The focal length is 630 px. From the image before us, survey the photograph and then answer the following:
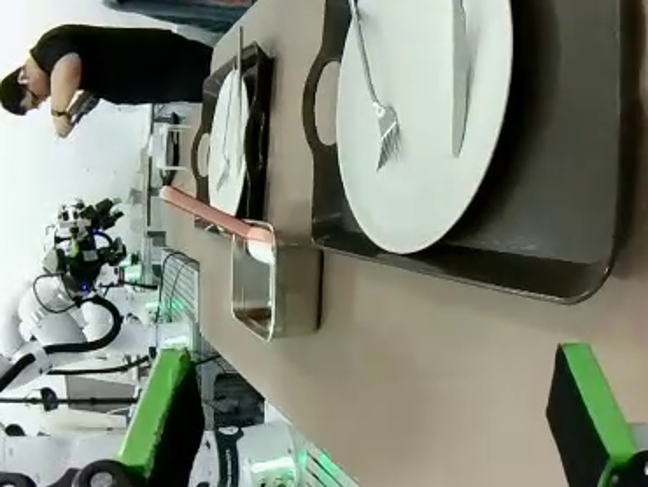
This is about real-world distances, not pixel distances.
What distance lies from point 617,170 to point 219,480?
1000 millimetres

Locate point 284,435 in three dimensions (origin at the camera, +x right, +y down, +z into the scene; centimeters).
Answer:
(-7.8, 36.0, 115.9)

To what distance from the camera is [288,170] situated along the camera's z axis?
2.564 feet

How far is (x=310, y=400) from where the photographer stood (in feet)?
2.291

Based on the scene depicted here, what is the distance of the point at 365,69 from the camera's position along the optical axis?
0.528 meters

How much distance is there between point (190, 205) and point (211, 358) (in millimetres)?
1602

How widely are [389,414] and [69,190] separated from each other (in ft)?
15.192

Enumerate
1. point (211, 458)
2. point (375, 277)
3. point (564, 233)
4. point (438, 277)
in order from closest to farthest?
1. point (564, 233)
2. point (438, 277)
3. point (375, 277)
4. point (211, 458)

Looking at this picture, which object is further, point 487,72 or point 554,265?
point 487,72

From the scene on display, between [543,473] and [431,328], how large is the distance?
0.153m

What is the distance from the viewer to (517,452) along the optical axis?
0.370 metres

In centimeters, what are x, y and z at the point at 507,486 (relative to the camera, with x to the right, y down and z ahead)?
(11.4, 15.8, 37.7)

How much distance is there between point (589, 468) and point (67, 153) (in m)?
5.023

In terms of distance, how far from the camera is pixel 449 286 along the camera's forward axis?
44.9 cm

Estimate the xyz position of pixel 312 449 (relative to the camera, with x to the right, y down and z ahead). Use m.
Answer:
(-0.025, 0.364, 1.089)

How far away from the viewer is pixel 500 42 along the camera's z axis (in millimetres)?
362

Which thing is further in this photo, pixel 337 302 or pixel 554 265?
pixel 337 302

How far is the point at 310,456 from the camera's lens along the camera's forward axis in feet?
3.598

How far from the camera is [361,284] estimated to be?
58.3 cm

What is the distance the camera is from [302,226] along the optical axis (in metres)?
0.732

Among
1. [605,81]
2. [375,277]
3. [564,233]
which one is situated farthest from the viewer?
[375,277]

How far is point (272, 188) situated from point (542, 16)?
0.529 m

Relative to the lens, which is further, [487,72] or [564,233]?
[487,72]
